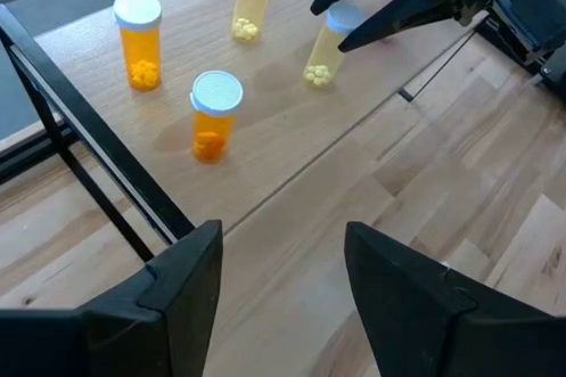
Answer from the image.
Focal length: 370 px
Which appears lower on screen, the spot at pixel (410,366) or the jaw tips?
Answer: The spot at pixel (410,366)
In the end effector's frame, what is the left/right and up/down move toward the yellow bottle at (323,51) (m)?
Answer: Right by 0.036 meters / up by 0.049 meters
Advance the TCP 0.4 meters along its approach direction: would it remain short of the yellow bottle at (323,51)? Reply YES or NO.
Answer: NO
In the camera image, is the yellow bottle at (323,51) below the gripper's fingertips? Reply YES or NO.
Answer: NO
